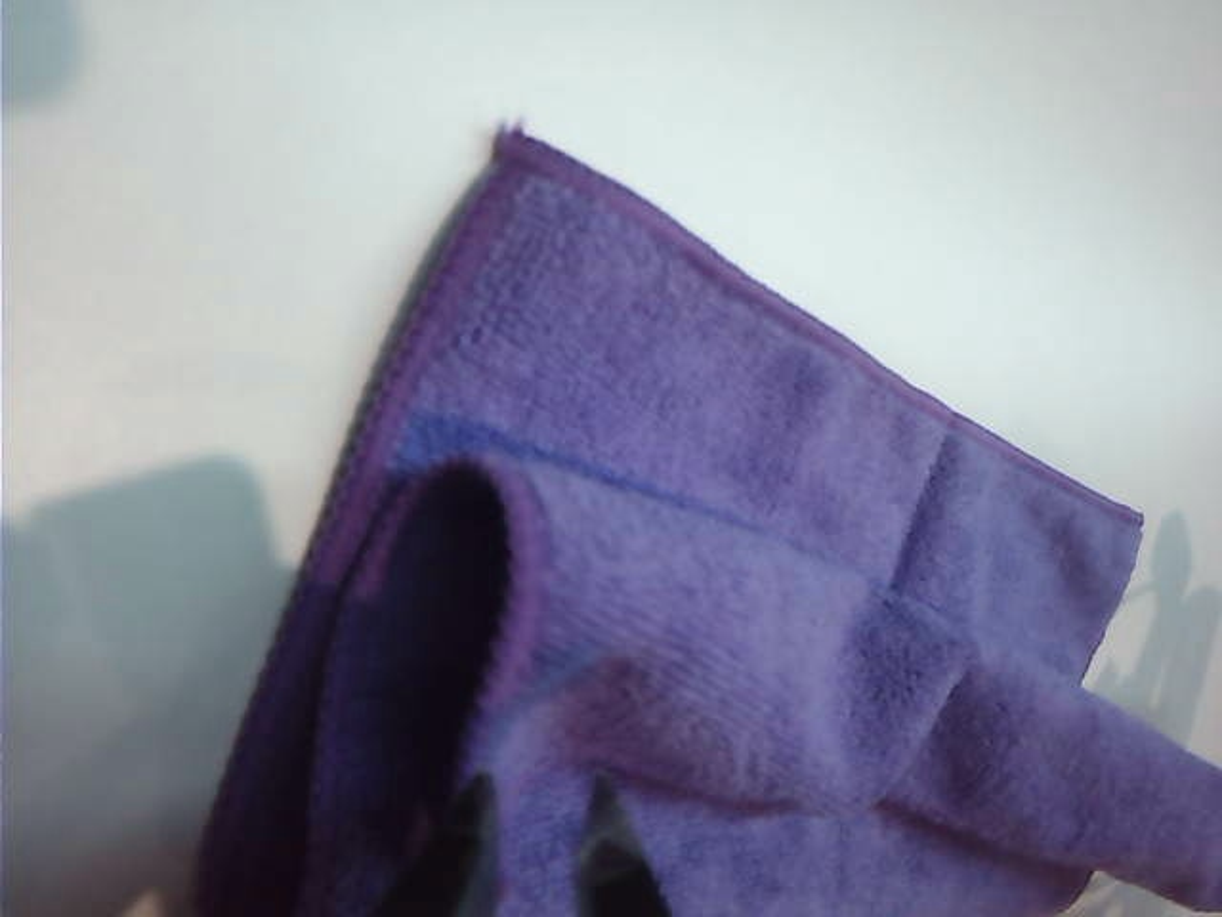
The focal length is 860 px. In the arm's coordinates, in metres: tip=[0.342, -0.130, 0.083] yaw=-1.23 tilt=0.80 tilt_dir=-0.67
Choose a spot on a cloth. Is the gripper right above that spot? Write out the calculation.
Cloth: at (726, 631)
Where the gripper would land: (348, 676)
Offset right in the picture ≈ 0.065 m
Offset up in the picture ≈ -0.001 m
Picture right, in the arm's axes = (cos(yaw), sin(yaw)) = (cos(-1.23), sin(-1.23)) = (0.334, -0.942)
Picture up, in the arm's axes = (-sin(yaw), cos(yaw)) = (0.942, 0.334)
Move = offset right · picture right + offset up · picture up = 0.065 · (0.334, -0.942) + (-0.001) · (0.942, 0.334) = (0.021, -0.062) m
New position = tip + move = (0.342, -0.130) + (0.021, -0.062) = (0.363, -0.192) m
Distance to move = √(0.021² + (-0.062)²) = 0.065 m
Lined up (within 0.02 m)? 0.065 ≥ 0.02, so no
